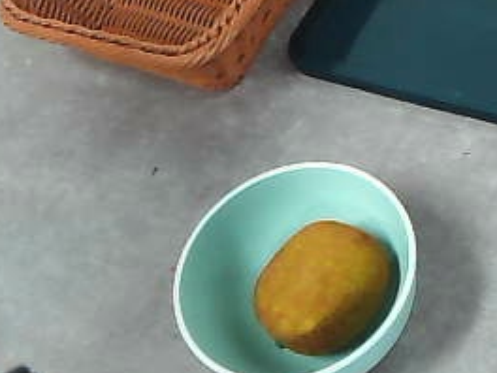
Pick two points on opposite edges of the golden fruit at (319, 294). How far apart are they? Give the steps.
Real size ≈ 7.0 cm
Opposite edges: (274, 340), (376, 237)
Size in pixels = √((376 - 274)² + (340 - 237)²) = 145 px
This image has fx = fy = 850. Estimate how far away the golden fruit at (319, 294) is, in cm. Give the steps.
Distance from the camera = focal length × real size / size in pixels = 850 × 7.0 / 145 = 41.0 cm
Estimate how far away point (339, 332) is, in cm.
40.7
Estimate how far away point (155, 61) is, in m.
0.50
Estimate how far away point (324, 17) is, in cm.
56.5
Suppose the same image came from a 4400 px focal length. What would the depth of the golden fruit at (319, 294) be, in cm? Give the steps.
Distance from the camera = focal length × real size / size in pixels = 4400 × 7.0 / 145 = 212.4 cm
